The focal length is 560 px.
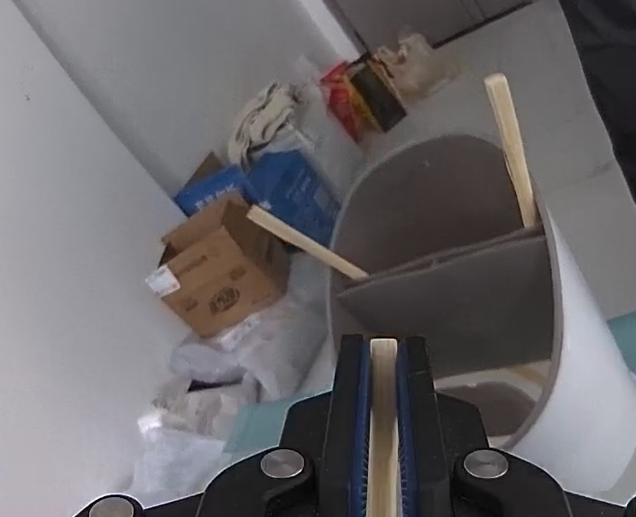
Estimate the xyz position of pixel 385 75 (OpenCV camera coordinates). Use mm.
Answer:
(239, -662, 1931)

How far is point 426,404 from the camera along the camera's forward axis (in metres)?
0.097

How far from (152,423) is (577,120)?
1.224m

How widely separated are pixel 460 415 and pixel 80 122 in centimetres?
138.6

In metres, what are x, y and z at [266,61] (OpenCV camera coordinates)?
(-0.208, -0.743, 2.028)

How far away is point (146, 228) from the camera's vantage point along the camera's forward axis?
53.83 inches

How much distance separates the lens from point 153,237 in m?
1.374

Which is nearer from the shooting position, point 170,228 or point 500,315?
point 500,315

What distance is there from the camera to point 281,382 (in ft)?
3.715

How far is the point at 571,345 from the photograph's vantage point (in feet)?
0.566

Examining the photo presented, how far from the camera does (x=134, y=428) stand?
3.843 feet

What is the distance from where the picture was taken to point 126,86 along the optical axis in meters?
1.457

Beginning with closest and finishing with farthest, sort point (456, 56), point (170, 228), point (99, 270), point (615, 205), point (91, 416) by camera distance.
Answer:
point (615, 205) < point (91, 416) < point (99, 270) < point (170, 228) < point (456, 56)

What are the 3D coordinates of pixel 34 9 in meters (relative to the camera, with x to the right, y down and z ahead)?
(-0.780, -0.635, 1.244)

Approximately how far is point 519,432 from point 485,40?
2170mm

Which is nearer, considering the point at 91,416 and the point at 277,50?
the point at 91,416

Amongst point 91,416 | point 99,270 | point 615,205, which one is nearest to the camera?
point 615,205

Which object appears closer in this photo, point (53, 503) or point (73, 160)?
point (53, 503)

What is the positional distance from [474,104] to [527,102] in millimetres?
225

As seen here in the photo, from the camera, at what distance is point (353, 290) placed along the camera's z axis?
9.68 inches

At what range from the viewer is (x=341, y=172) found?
1657 mm

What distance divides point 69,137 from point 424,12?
173.4cm

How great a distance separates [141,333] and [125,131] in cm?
54.7
